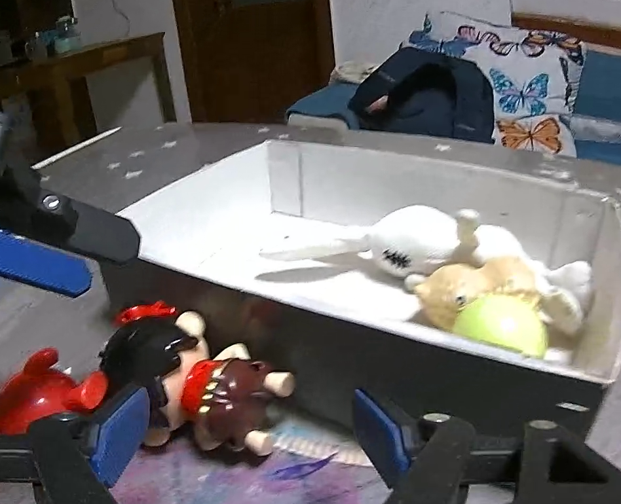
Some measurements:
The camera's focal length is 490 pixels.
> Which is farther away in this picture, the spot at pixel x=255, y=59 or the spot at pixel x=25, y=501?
the spot at pixel x=255, y=59
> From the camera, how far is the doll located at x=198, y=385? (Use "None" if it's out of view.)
0.201 meters
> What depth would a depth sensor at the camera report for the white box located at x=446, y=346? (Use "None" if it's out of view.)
0.170 meters
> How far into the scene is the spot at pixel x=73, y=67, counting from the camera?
1.953 meters
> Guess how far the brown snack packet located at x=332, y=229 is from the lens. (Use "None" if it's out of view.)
None
